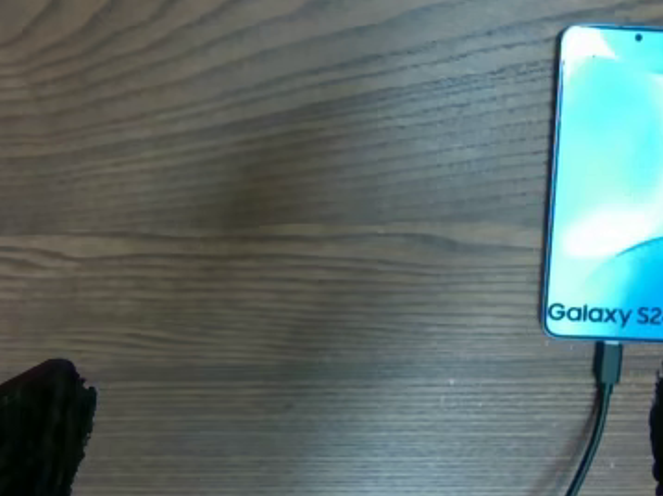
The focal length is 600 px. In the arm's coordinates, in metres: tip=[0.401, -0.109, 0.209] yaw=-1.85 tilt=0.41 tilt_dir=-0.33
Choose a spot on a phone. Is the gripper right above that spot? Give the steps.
Phone: at (634, 71)
Spot straight below the gripper: (368, 227)
Offset right in the picture ≈ 0.130 m
Offset up in the picture ≈ 0.079 m
Picture right, in the arm's axes = (cos(yaw), sin(yaw)) = (cos(-1.85), sin(-1.85)) = (-0.276, -0.961)
Picture up, in the arm's axes = (-sin(yaw), cos(yaw)) = (0.961, -0.276)
Move = offset right × picture right + offset up × picture up = 0.130 × (-0.276, -0.961) + 0.079 × (0.961, -0.276) = (0.040, -0.147) m
Goal = tip + move = (0.401, -0.109) + (0.040, -0.147) = (0.441, -0.256) m
Distance to move = √(0.040² + (-0.147)²) = 0.152 m
Lined up (within 0.02 m)? 0.152 ≥ 0.02, so no
